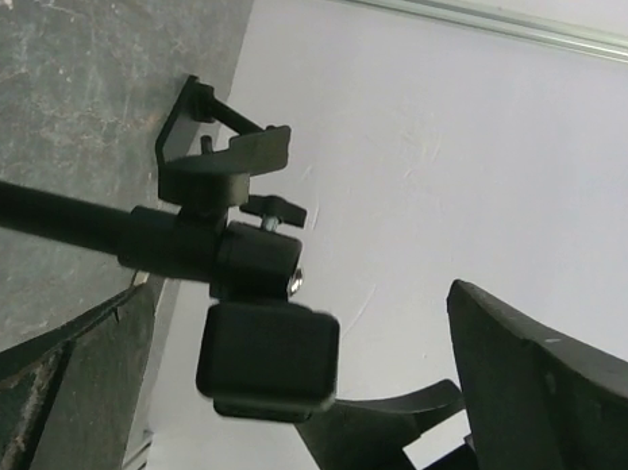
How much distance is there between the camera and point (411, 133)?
81.8 cm

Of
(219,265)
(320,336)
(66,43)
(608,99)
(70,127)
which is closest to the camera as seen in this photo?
(320,336)

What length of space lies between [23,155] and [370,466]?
0.28m

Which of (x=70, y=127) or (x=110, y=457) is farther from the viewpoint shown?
(x=70, y=127)

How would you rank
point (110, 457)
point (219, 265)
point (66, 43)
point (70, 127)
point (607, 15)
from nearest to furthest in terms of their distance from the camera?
1. point (110, 457)
2. point (219, 265)
3. point (66, 43)
4. point (70, 127)
5. point (607, 15)

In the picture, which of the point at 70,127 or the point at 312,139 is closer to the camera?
the point at 70,127

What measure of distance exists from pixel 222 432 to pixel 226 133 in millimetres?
440

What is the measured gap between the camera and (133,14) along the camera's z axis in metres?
0.41

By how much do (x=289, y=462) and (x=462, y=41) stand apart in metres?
0.69

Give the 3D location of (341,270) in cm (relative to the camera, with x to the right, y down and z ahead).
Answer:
(4.0, 5.3, 79.2)

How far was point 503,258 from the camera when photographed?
79.6 cm

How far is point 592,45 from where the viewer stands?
2.694ft

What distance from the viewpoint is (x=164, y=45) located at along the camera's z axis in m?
0.48

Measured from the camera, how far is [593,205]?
80.7 centimetres

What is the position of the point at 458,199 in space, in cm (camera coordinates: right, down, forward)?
(21.9, -5.4, 80.7)

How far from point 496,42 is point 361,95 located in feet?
0.76

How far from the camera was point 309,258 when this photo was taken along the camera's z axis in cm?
79.3

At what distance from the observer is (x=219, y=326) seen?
0.448 ft

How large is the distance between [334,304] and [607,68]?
56.8 cm

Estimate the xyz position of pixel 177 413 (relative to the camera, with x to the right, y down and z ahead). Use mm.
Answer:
(-198, 259, 765)

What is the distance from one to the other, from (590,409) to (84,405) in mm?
89

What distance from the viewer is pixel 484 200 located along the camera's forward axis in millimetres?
807

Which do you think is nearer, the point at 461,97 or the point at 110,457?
the point at 110,457
